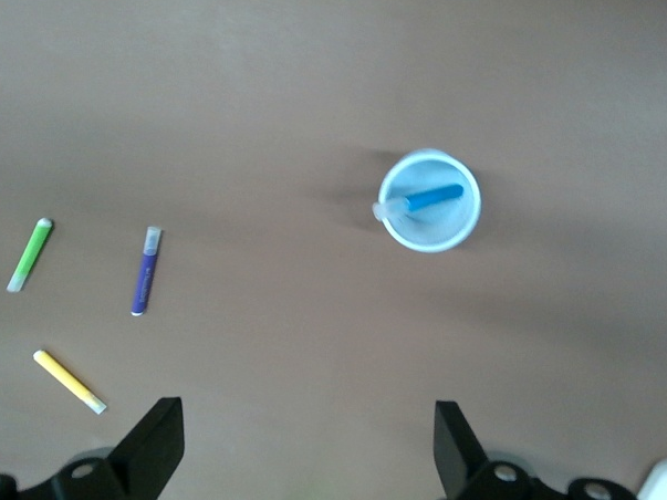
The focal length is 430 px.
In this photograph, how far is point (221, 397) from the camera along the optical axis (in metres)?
0.62

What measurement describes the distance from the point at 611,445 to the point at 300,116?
0.56 meters

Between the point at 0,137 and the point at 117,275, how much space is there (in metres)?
0.23

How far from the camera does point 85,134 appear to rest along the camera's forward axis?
532mm

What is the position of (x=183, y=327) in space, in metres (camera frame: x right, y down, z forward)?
(-0.207, 0.108, 0.592)

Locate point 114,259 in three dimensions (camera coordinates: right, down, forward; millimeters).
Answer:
(-295, 13, 579)

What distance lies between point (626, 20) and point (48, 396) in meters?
0.90

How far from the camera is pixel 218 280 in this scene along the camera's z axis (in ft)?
1.83

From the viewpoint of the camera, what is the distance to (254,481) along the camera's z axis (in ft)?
2.15

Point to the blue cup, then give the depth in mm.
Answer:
(434, 230), 446 mm

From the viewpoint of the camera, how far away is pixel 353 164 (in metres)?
0.48

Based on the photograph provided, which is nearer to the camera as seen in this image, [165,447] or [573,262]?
[165,447]

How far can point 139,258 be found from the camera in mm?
571

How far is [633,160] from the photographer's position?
430mm

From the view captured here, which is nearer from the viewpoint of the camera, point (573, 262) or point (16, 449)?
point (573, 262)

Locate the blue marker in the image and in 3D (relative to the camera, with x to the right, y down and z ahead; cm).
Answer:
(434,196), at (10.1, -5.4, 42.9)

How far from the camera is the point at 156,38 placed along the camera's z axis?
481 mm

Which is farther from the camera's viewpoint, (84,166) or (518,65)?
(84,166)

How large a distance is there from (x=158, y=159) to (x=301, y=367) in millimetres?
322
